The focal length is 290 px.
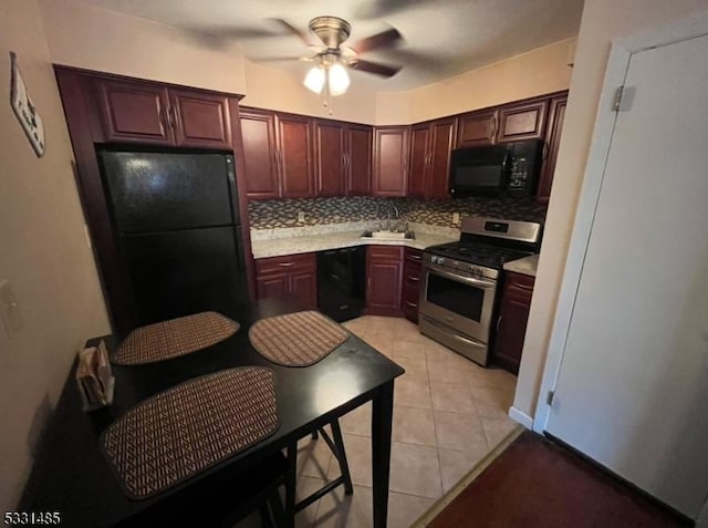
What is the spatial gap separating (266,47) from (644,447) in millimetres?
3345

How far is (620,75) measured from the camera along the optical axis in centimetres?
123

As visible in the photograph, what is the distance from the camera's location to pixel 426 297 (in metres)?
2.83

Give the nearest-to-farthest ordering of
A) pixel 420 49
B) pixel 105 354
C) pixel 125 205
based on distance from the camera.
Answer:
pixel 105 354 → pixel 125 205 → pixel 420 49

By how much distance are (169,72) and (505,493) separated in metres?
3.16

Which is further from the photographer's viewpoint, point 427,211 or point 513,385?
point 427,211

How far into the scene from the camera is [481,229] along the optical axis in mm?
2789

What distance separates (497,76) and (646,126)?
1.63 metres

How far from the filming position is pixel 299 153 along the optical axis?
2.83 metres

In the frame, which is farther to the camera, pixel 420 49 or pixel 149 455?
pixel 420 49

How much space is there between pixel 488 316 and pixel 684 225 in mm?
1329

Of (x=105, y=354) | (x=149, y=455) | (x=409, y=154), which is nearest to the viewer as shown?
(x=149, y=455)

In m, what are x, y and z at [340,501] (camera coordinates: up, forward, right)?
(-1.15, 1.40, -0.07)

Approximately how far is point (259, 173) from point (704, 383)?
303cm

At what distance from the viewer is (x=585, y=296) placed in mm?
1449

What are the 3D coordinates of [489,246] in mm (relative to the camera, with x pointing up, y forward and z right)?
(167, 2730, 1277)

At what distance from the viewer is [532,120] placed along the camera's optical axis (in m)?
2.23

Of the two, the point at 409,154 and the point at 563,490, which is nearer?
the point at 563,490

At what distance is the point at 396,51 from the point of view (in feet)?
7.17

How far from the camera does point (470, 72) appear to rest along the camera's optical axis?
2.63 metres

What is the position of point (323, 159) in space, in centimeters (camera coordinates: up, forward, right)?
(107, 298, -31)

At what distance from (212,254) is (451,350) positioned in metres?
2.22

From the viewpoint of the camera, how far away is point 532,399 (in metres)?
1.78
